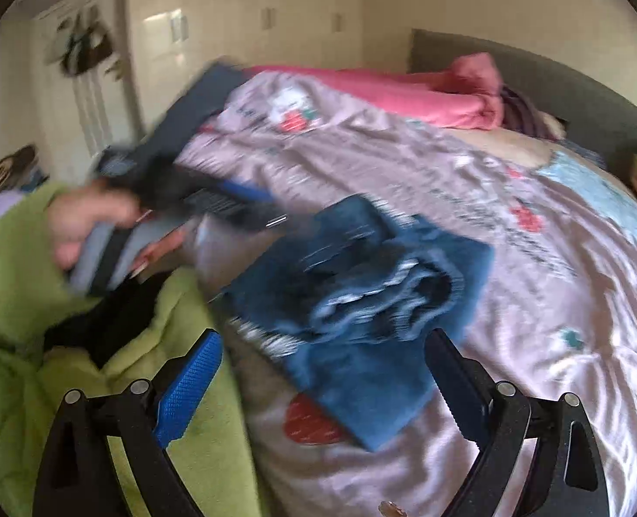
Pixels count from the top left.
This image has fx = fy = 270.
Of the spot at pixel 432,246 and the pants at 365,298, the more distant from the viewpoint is the spot at pixel 432,246.
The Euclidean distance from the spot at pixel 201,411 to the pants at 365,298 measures one hundred fifty-two millimetres.
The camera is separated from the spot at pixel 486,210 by three hundred forty-nine millimetres.
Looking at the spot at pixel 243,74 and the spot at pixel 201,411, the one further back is the spot at pixel 201,411.
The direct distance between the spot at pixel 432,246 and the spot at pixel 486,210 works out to one hundred eighty-five millimetres.
